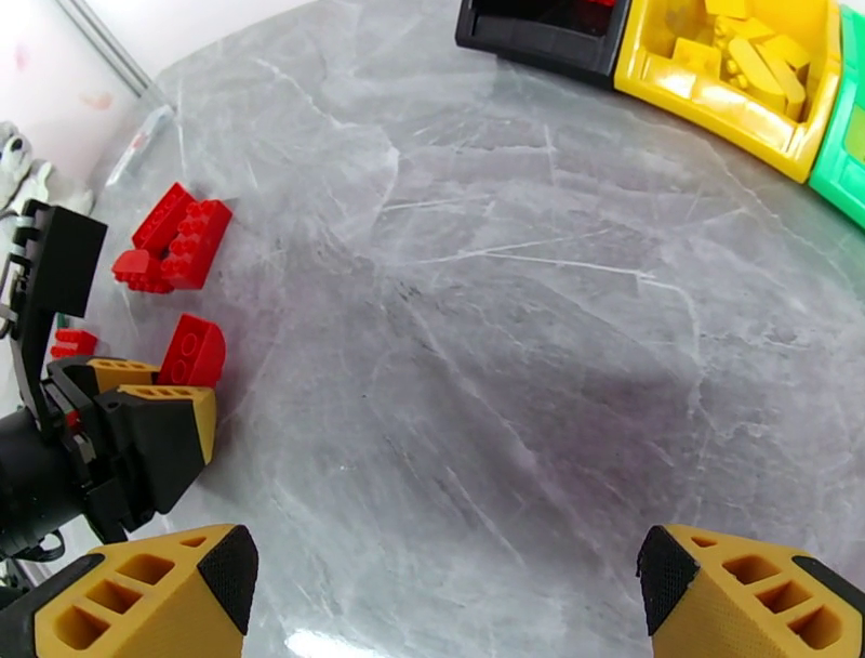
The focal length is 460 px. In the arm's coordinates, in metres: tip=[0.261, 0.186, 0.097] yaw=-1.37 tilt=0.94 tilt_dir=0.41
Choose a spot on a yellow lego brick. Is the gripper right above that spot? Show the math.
Yellow lego brick: at (695, 55)
Going straight down, the gripper lands at: (514, 542)
Offset right in the picture ≈ 0.147 m
Offset up in the picture ≈ 0.250 m
Picture right, in the arm's axes = (cos(yaw), sin(yaw)) = (cos(-1.37), sin(-1.37)) = (0.199, -0.980)
Picture up, in the arm's axes = (-sin(yaw), cos(yaw)) = (0.980, 0.199)
Move = offset right × picture right + offset up × picture up = 0.147 × (0.199, -0.980) + 0.250 × (0.980, 0.199) = (0.274, -0.094) m
Target = tip + move = (0.261, 0.186) + (0.274, -0.094) = (0.535, 0.092) m
Distance to move = √(0.274² + (-0.094)²) = 0.290 m
Lined up (within 0.02 m)? 0.290 ≥ 0.02, so no
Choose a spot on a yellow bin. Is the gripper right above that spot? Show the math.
Yellow bin: at (692, 92)
Going straight down, the gripper lands at: (514, 542)
Offset right in the picture ≈ 0.119 m
Offset up in the picture ≈ 0.195 m
Picture right, in the arm's axes = (cos(yaw), sin(yaw)) = (cos(-1.37), sin(-1.37)) = (0.199, -0.980)
Picture up, in the arm's axes = (-sin(yaw), cos(yaw)) = (0.980, 0.199)
Move = offset right × picture right + offset up × picture up = 0.119 × (0.199, -0.980) + 0.195 × (0.980, 0.199) = (0.215, -0.078) m
Target = tip + move = (0.261, 0.186) + (0.215, -0.078) = (0.476, 0.108) m
Distance to move = √(0.215² + (-0.078)²) = 0.229 m
Lined up (within 0.02 m)? 0.229 ≥ 0.02, so no
